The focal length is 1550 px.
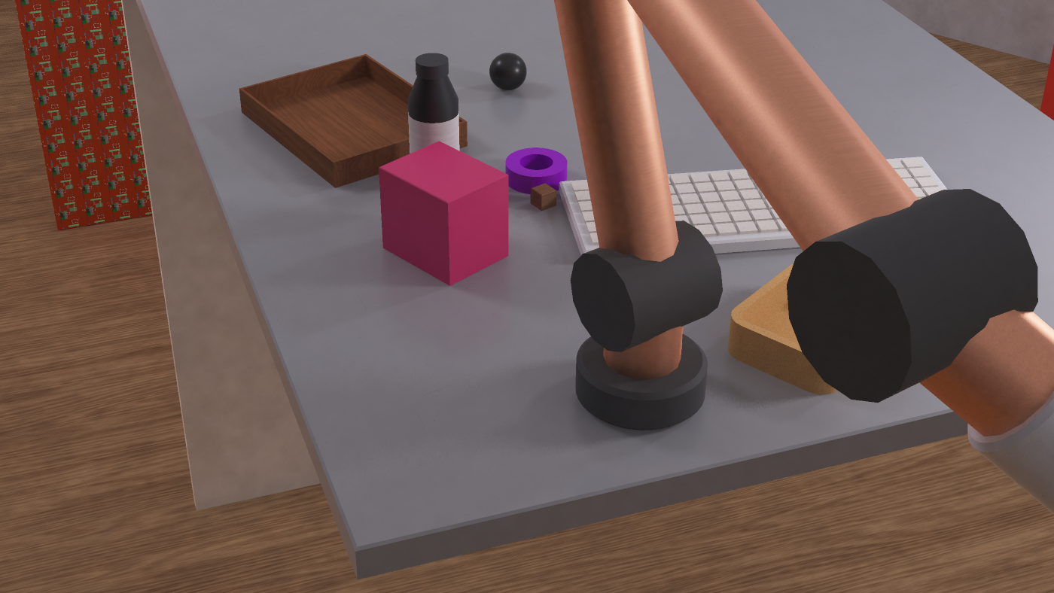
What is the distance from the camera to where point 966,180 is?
1.487m

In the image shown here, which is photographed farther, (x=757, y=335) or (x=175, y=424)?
(x=175, y=424)

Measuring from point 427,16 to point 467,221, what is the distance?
0.578 meters

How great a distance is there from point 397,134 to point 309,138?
0.089 metres

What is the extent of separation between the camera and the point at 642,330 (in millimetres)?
1106

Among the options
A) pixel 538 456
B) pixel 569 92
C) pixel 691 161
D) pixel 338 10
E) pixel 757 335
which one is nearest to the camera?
pixel 538 456

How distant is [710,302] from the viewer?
113.7 centimetres

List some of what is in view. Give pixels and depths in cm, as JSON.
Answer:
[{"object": "tray", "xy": [337, 117], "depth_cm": 158.7}]

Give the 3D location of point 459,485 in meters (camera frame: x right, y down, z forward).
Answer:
(-0.048, 0.135, 1.103)

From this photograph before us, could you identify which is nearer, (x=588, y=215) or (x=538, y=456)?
(x=538, y=456)

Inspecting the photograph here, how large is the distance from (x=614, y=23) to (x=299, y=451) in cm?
155.2

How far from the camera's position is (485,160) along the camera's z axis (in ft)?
4.973

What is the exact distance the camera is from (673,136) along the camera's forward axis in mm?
1561

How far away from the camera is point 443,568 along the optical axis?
7.770ft

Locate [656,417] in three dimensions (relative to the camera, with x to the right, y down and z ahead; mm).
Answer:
(96, 90, 1148)

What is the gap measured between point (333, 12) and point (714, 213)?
0.639 metres

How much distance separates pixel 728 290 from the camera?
1322mm

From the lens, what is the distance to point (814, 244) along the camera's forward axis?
687 mm
